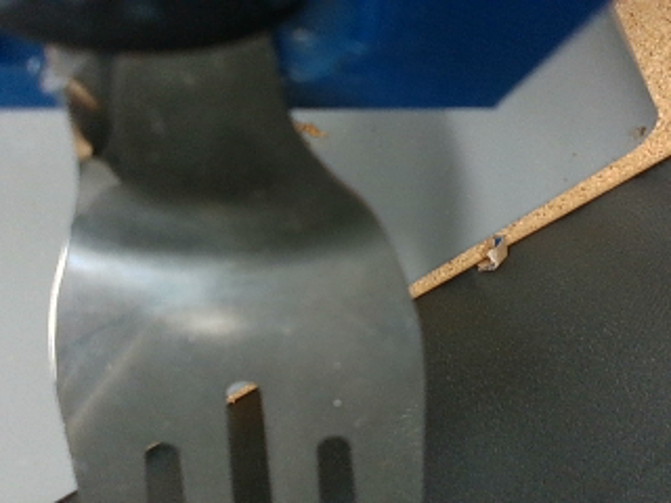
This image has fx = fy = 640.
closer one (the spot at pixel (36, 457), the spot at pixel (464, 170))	The spot at pixel (464, 170)
